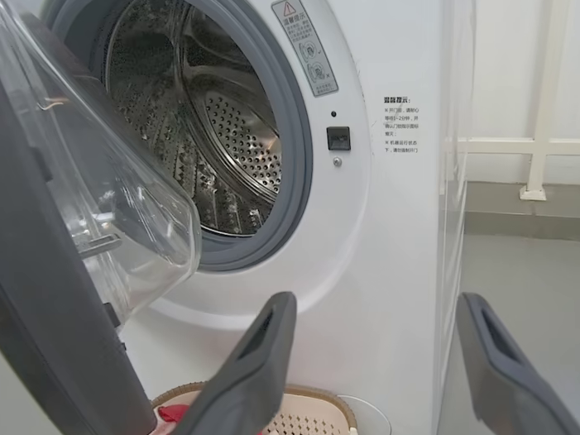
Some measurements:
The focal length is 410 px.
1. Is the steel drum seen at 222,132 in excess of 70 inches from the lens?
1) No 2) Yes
1
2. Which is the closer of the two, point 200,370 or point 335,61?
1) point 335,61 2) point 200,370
1
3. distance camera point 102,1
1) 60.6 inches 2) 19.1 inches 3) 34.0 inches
2
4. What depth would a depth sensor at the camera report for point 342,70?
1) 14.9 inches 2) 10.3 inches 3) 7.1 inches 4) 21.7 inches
1
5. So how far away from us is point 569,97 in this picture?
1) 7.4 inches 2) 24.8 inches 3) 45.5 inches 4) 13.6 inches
3
